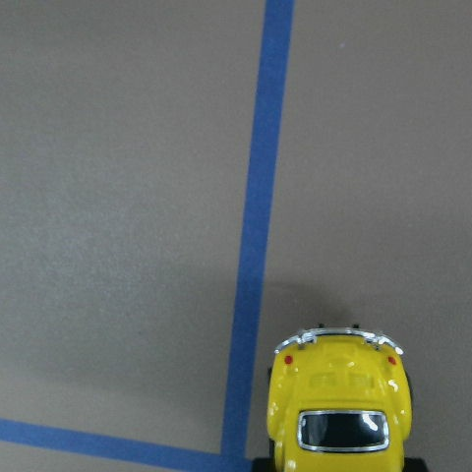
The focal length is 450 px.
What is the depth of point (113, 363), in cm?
18.5
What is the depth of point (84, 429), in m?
0.19
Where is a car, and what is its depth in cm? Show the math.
Location: (342, 408)
Edge pixels: (267, 398), (411, 398)
Size in the image = 411 - 267 = 144 px
Real size: about 4.4 cm
Distance from the camera = focal length * real size / size in the image = 450 * 4.4 / 144 = 13.8 cm
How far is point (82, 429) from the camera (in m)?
0.19
